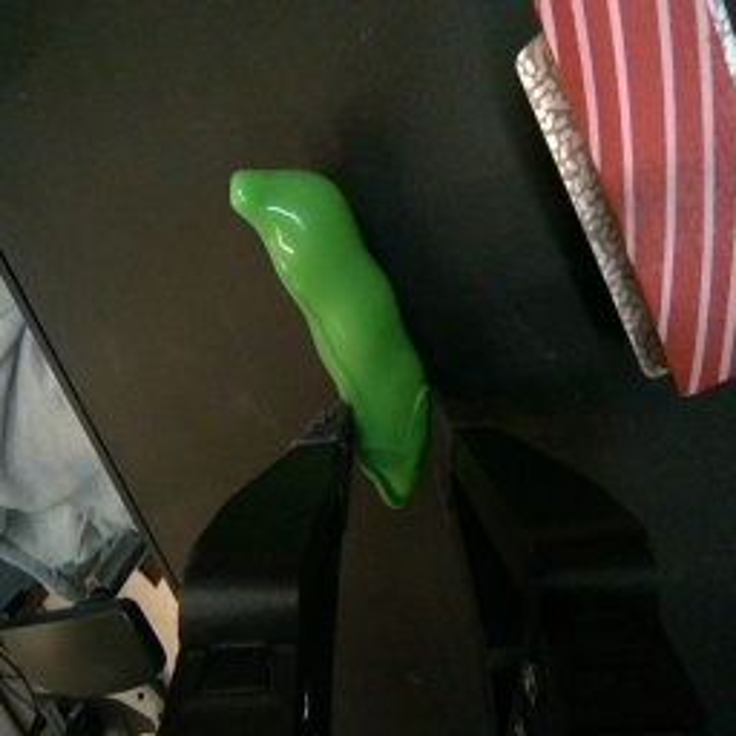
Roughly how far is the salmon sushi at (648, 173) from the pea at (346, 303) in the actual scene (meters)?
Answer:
About 0.073 m
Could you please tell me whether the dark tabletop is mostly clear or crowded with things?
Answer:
The dark tabletop is mostly clear.
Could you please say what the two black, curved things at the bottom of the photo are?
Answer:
The jaws of a gripper
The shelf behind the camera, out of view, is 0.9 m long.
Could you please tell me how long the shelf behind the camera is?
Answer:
The shelf behind the camera is 0.9 m long.
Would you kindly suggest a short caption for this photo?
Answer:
Glossy green pod-like object by a gripper
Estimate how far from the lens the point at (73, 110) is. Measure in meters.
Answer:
About 0.156 m
